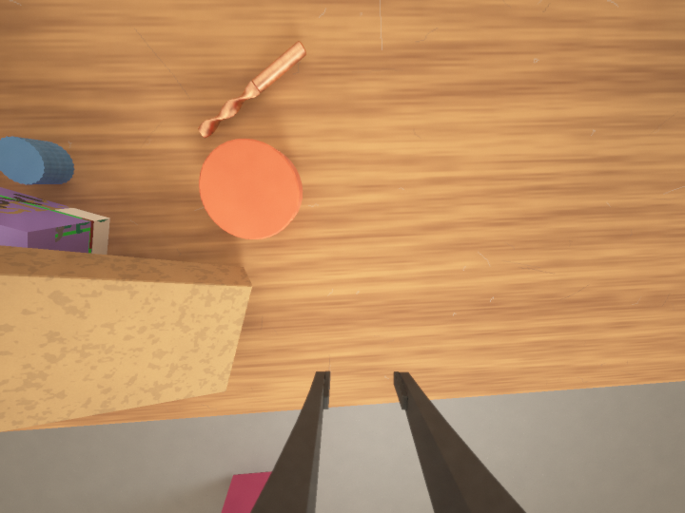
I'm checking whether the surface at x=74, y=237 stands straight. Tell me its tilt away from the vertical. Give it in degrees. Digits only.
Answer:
0
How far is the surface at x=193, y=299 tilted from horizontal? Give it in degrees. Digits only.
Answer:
28
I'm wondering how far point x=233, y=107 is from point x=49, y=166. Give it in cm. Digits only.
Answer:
9
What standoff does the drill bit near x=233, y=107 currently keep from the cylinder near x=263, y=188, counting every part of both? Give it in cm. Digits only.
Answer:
1
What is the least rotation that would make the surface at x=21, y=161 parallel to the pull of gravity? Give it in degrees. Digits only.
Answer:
90
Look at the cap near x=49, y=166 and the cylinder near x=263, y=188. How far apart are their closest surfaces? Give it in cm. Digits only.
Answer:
7
